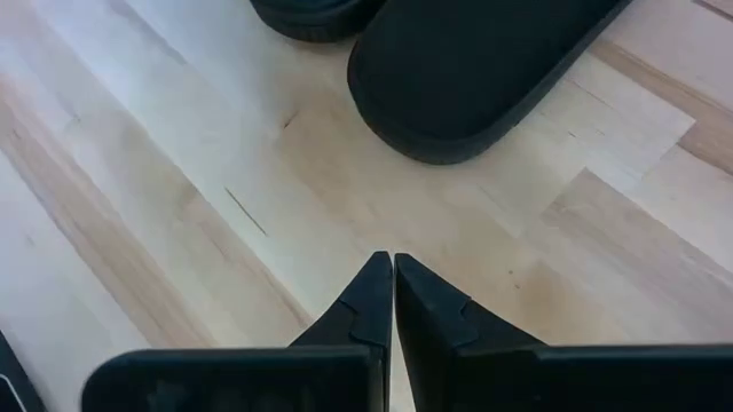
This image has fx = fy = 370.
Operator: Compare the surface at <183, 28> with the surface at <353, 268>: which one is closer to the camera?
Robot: Going with the surface at <353, 268>.
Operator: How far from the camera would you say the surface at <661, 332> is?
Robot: Maybe 147 millimeters.
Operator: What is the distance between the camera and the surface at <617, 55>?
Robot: Close to 169 millimeters.
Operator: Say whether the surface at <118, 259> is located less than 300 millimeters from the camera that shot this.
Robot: yes
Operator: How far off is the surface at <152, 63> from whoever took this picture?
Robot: That's 226 millimeters.
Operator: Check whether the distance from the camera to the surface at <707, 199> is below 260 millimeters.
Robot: yes
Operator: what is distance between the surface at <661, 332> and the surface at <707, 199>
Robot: I'd say 58 millimeters.
